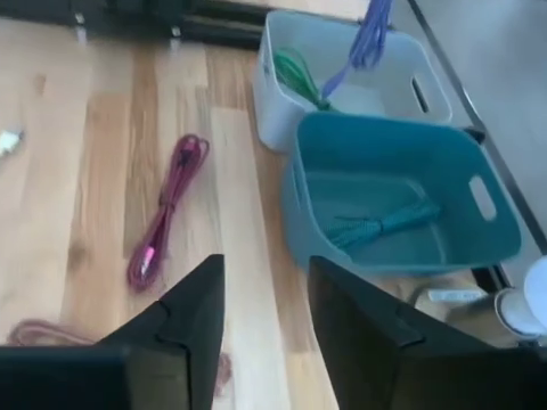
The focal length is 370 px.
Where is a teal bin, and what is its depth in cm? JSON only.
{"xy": [389, 183], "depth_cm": 41.7}
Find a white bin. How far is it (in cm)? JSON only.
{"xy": [394, 91], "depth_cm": 46.5}
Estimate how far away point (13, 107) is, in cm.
35.8
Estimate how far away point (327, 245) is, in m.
0.274
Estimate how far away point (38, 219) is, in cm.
31.1
